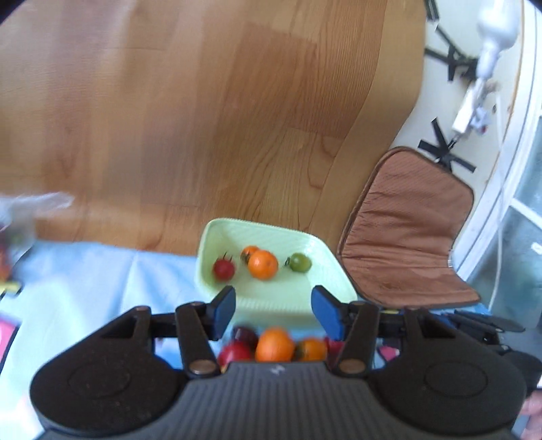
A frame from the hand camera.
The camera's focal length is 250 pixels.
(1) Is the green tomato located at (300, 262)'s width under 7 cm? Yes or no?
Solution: yes
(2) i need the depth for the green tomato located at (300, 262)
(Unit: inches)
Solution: 14.3 in
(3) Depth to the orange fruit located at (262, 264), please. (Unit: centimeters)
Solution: 31.3 cm
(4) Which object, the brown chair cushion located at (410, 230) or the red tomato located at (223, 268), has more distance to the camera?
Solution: the brown chair cushion
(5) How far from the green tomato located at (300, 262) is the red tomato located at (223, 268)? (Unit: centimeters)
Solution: 11.8 cm
